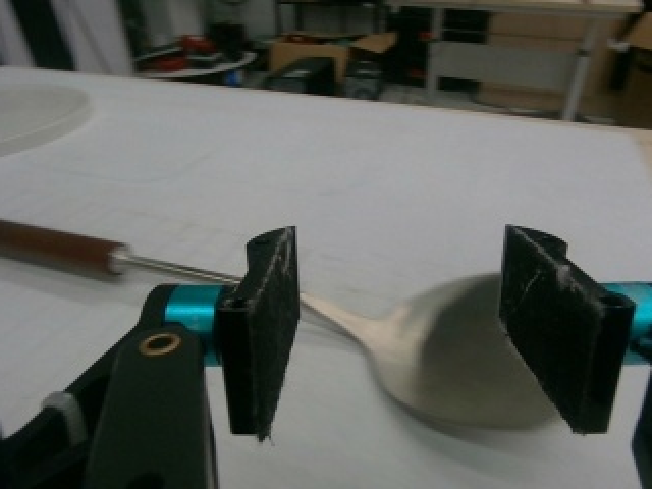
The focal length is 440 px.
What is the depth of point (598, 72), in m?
2.146
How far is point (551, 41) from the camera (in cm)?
182.0
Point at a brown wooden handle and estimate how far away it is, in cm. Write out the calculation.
Location: (76, 253)
Edges: (28, 259), (34, 227)
Span in the image = sqrt((34 - 28)**2 + (259 - 227)**2) = 33 px
True span ~ 1.7 cm
Distance = focal length * true span / span in the image = 440 * 1.7 / 33 = 22.7 cm
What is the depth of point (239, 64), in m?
2.981
